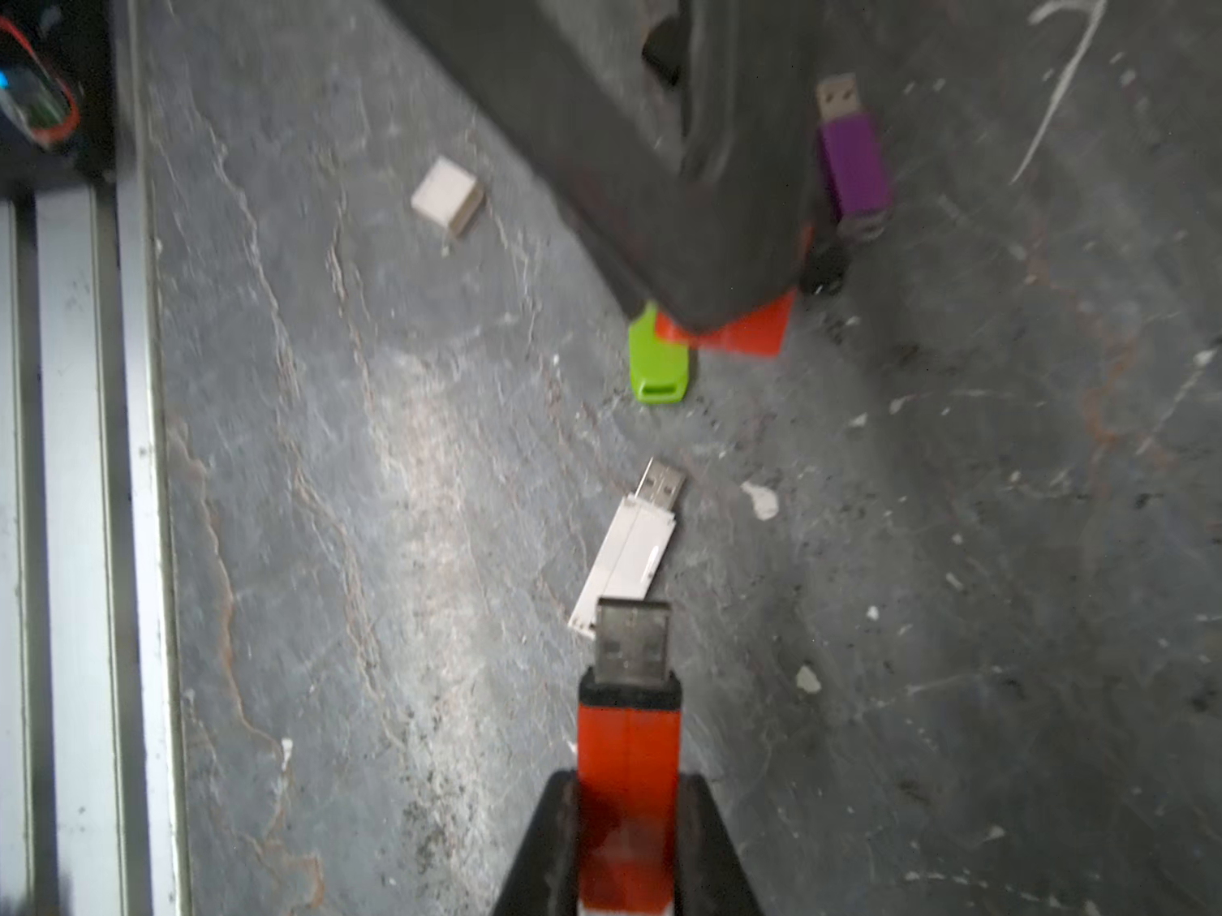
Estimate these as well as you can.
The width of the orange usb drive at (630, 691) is 0.016 meters.
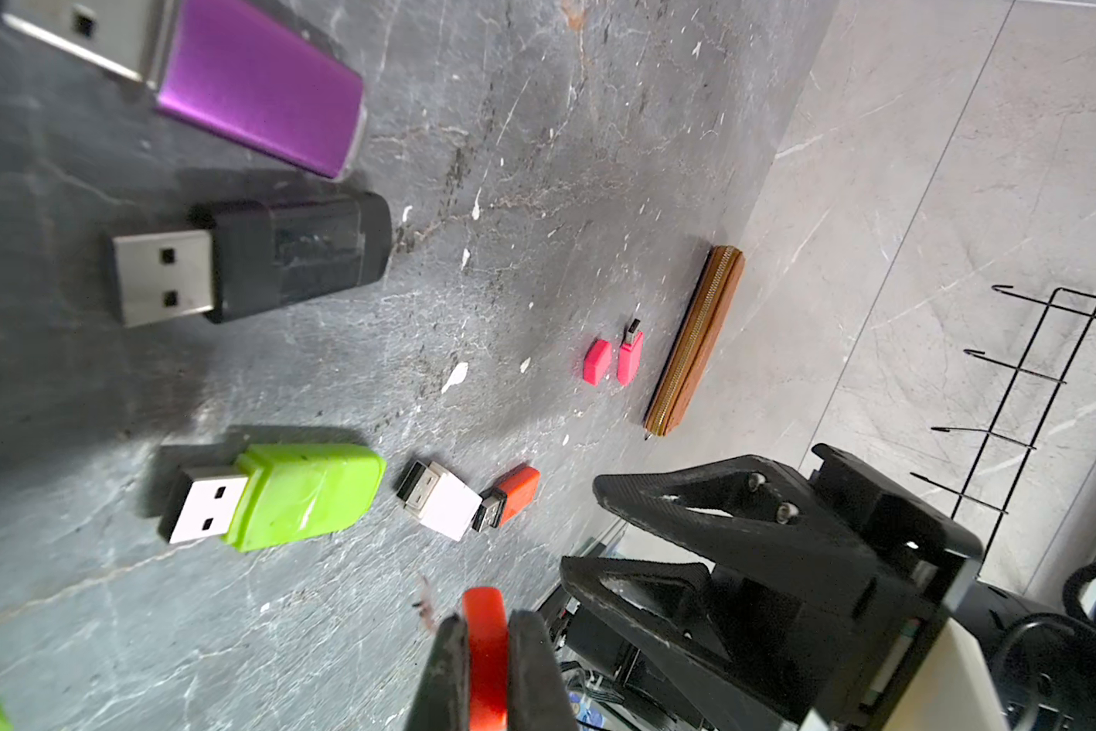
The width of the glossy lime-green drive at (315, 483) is 0.020 meters.
